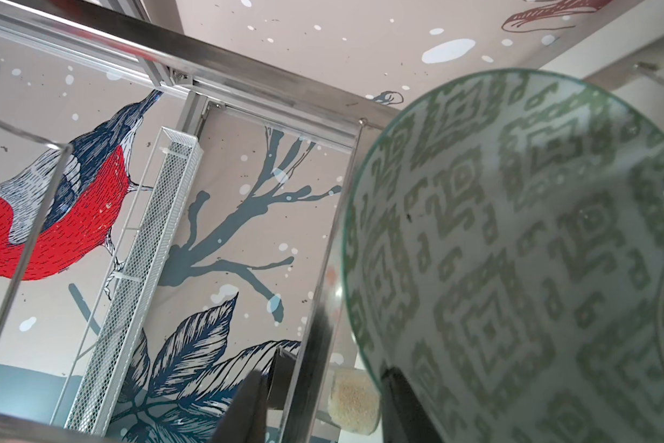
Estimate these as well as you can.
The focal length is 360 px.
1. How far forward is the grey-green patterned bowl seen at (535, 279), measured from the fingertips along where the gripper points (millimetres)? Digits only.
51
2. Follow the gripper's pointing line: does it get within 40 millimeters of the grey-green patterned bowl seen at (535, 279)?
No.
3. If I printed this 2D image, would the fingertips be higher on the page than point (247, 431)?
Yes.
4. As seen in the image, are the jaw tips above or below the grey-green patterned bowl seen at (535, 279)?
Below.
